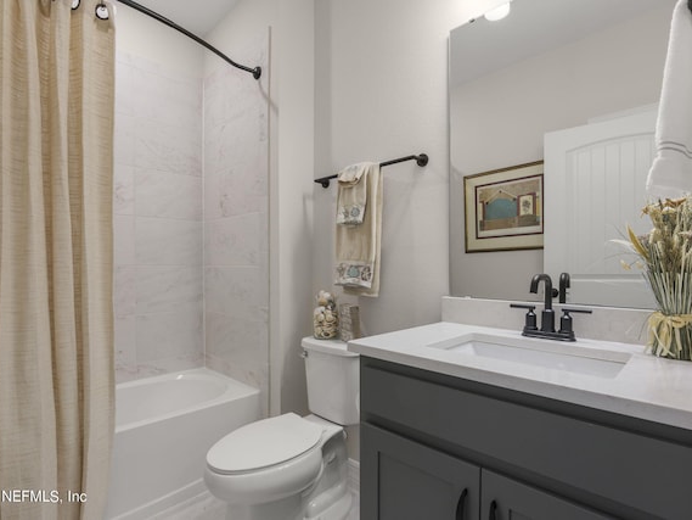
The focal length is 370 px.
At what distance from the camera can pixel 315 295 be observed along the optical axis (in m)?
2.05

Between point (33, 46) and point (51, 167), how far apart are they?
1.29ft

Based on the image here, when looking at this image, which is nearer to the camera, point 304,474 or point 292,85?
point 304,474

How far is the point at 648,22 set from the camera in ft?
3.55

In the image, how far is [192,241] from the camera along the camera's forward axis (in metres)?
2.50

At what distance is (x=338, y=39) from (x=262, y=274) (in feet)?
4.22

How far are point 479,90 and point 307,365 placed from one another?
4.45 feet

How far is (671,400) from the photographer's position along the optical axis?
628 mm

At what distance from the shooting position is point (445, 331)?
4.21 ft

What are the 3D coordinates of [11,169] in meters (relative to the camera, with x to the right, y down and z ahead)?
(-1.08, -0.29, 1.18)

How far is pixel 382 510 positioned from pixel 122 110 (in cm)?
242

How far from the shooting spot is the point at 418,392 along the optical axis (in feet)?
3.05

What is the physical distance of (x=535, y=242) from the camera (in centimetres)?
128

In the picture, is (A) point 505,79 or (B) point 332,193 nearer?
(A) point 505,79

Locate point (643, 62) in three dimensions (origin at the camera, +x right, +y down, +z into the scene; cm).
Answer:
(86, -57, 108)

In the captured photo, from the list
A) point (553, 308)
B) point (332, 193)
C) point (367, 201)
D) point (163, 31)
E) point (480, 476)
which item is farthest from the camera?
point (163, 31)

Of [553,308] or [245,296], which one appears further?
[245,296]

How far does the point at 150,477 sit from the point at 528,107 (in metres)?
2.14

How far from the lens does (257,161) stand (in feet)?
6.78

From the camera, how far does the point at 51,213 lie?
1.27m

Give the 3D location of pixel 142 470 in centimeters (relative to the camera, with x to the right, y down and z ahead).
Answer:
(-88, 92, 160)

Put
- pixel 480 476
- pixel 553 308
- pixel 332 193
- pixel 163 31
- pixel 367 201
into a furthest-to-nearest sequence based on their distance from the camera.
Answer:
1. pixel 163 31
2. pixel 332 193
3. pixel 367 201
4. pixel 553 308
5. pixel 480 476

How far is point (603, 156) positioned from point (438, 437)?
38.0 inches
